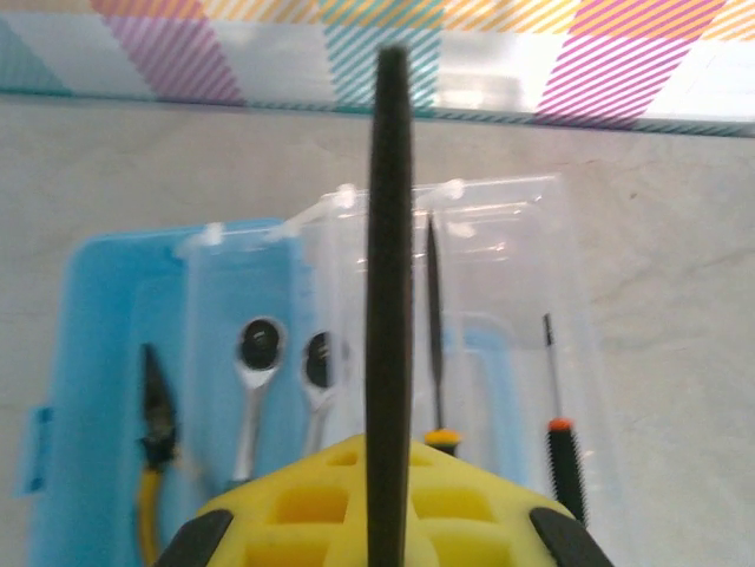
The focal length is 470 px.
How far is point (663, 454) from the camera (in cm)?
31.4
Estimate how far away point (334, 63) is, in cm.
37.1
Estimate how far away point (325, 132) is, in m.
0.403
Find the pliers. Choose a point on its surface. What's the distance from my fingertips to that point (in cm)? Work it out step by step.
Where the fingertips would meet: at (379, 460), depth ≈ 9.3 cm
Pliers: at (161, 440), depth ≈ 32.0 cm
Forward = object depth − fingertip depth = 32.0 − 9.3 = 22.7 cm
Right of the fingertips ≈ -14.8 cm
Down from the fingertips ≈ 7.3 cm
Straight-line distance = √(forward² + right² + down²) = √(22.7² + (-14.8)² + 7.3²) = 28.1 cm
